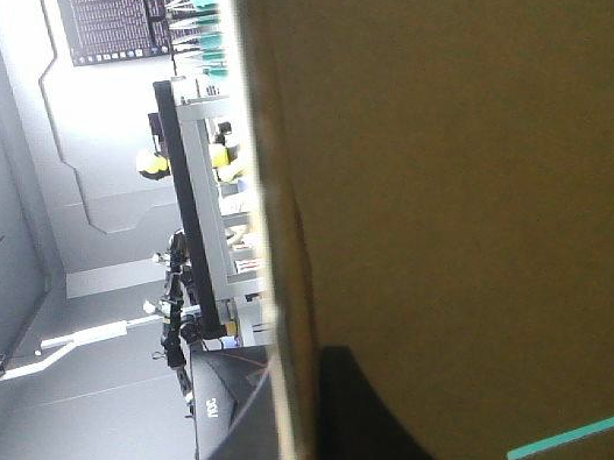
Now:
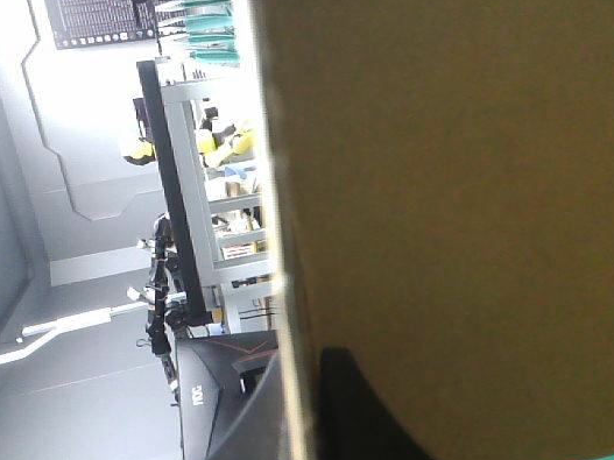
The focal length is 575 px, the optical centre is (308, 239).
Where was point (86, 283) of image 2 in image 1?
[103, 295]
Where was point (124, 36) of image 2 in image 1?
[139, 53]
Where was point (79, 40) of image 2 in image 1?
[96, 56]
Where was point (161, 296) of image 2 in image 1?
[176, 309]
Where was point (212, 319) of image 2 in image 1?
[226, 332]
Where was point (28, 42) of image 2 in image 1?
[46, 59]
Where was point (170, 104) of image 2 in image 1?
[185, 122]
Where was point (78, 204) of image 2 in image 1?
[94, 217]
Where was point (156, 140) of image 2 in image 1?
[171, 157]
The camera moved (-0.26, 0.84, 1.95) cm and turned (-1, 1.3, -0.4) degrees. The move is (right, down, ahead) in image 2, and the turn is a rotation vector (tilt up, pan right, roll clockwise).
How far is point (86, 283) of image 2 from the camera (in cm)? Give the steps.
Match in image 1: (103, 295)
Lens distortion: small
Without the rotation = (103, 295) rotated by (1, -1.3, 0.4) degrees = (88, 284)
Shift in x = 88 - 86 = 2 px, too small to triangulate
Depth by eye ≈ 365.4 cm
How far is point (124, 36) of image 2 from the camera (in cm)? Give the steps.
Match in image 1: (139, 53)
Lens distortion: small
Without the rotation = (139, 53) rotated by (1, -1.3, 0.4) degrees = (125, 39)
Shift in y = 39 - 36 = 3 px, too small to triangulate
Depth by eye ≈ 382.4 cm
